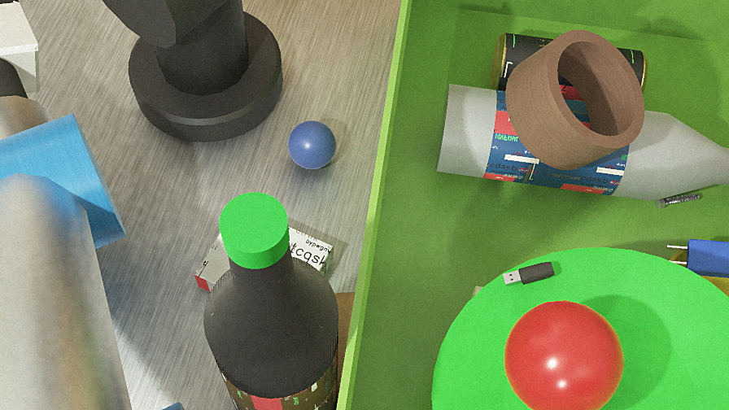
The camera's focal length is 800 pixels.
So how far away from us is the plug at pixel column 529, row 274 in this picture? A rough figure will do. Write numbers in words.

fifty-seven centimetres

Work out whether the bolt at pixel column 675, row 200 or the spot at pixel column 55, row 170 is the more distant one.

the bolt at pixel column 675, row 200

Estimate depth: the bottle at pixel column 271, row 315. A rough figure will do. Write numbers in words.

forty centimetres

